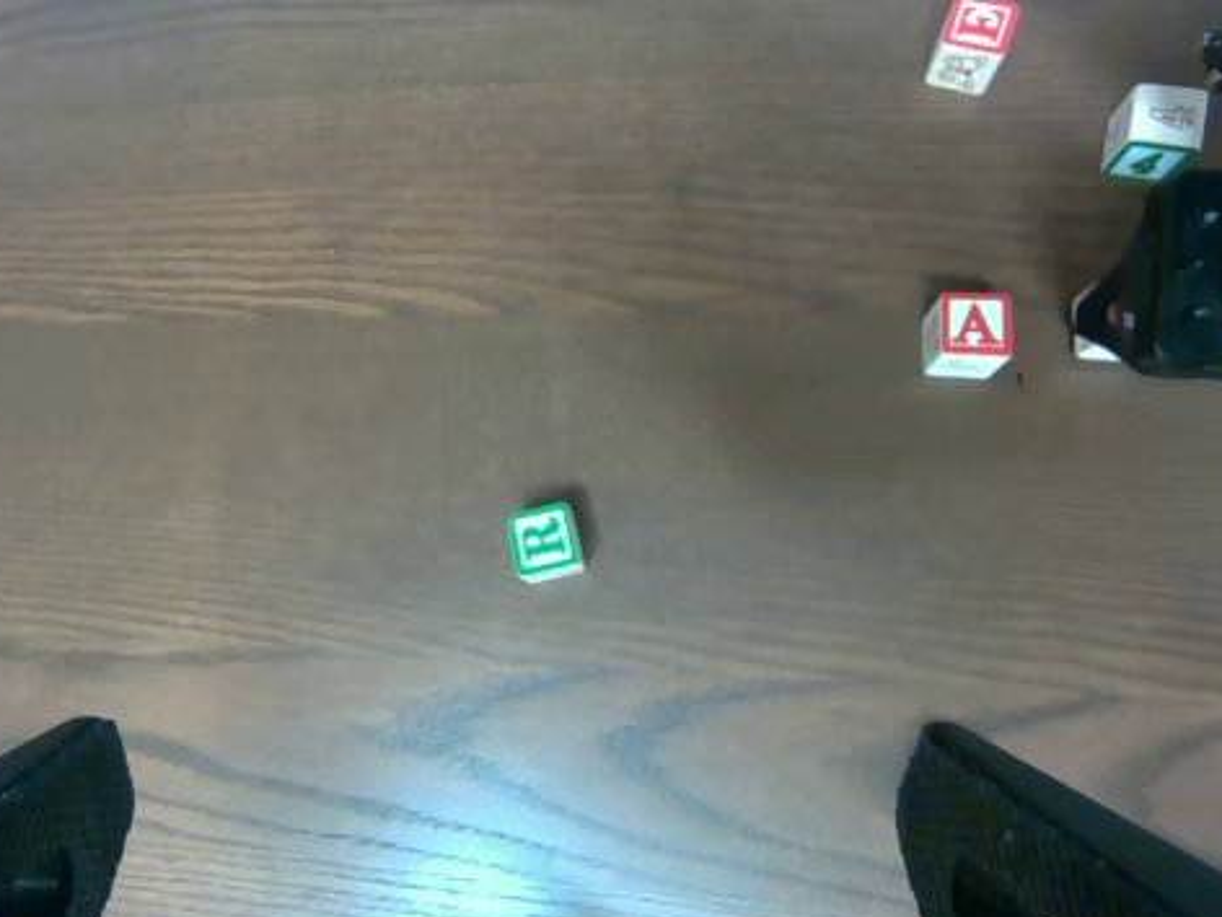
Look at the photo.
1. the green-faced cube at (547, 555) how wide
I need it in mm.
Roughly 30 mm
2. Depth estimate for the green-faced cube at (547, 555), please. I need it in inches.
Roughly 15.2 in
